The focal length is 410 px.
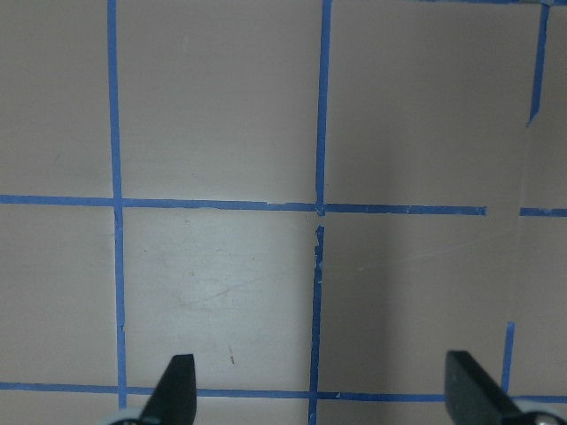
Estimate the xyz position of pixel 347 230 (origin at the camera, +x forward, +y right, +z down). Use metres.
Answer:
(0.489, 0.074, 0.020)

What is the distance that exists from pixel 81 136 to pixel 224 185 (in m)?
0.17

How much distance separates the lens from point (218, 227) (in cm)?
48.9

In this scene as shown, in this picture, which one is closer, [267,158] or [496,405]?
[496,405]

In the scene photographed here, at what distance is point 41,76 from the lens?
0.47 m

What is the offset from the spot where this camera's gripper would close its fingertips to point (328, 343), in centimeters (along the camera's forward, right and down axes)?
(34.8, 4.0, 10.3)

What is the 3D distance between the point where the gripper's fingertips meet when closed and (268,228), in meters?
0.33

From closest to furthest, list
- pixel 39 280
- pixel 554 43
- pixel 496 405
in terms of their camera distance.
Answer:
pixel 496 405 < pixel 554 43 < pixel 39 280

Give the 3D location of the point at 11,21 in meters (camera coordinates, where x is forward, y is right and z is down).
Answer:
(0.457, -0.308, -0.216)

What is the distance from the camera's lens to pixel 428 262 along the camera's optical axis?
0.49 m

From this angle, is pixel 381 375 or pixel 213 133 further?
pixel 381 375

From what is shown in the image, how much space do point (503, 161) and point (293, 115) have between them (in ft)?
0.82

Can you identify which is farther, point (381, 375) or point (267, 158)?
point (381, 375)

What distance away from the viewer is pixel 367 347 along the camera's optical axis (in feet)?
1.67

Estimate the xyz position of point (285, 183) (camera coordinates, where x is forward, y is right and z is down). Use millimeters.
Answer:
(482, 0, -36)

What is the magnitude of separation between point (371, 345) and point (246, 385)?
0.16 metres

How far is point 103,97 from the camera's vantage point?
46.9 centimetres

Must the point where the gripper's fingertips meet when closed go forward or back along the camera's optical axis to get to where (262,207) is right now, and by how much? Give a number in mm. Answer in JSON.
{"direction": "forward", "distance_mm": 325}

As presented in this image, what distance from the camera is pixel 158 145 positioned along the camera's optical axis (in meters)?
0.48

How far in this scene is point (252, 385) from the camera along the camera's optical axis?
516 millimetres

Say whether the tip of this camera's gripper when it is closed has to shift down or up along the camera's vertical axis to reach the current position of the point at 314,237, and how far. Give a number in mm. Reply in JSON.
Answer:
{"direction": "up", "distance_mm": 29}

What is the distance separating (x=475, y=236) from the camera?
48.9cm

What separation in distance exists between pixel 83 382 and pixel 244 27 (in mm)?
474

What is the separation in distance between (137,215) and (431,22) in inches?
15.79

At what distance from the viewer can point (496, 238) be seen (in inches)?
19.26

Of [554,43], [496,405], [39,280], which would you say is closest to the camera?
[496,405]

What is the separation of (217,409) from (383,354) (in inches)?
8.67
